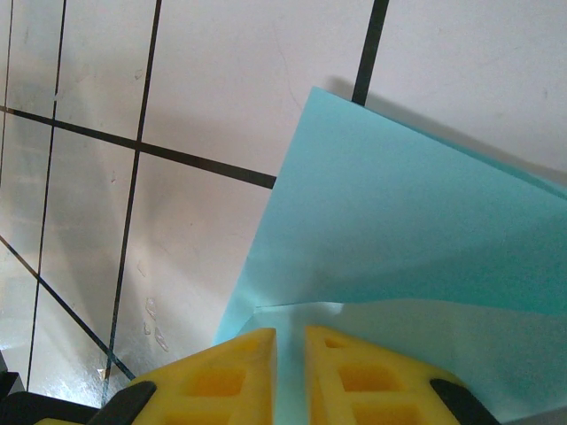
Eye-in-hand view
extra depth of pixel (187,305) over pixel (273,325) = 1.1in
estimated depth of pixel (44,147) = 8.6in
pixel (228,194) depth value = 4.6in
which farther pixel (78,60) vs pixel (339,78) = pixel (78,60)
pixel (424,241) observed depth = 3.0in
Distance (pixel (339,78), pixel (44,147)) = 8.2in
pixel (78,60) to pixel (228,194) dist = 5.5in
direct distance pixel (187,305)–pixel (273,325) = 1.7in
